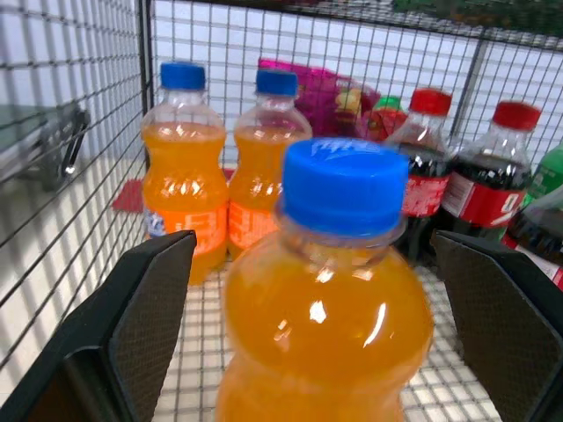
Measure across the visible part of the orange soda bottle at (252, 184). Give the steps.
Real size ≈ 14.2 cm
Opposite edges: (228, 247), (295, 74)
Size in the image = √((295 - 228)² + (247 - 74)²) = 186 px
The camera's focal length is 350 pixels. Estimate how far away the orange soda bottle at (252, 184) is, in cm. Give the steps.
Distance from the camera = focal length · real size / size in the image = 350 · 14.2 / 186 = 26.7 cm
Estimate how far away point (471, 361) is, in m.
0.09
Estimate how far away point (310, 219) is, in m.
0.07
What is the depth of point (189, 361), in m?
0.22
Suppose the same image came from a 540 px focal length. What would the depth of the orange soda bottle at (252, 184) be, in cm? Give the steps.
Distance from the camera = focal length · real size / size in the image = 540 · 14.2 / 186 = 41.2 cm
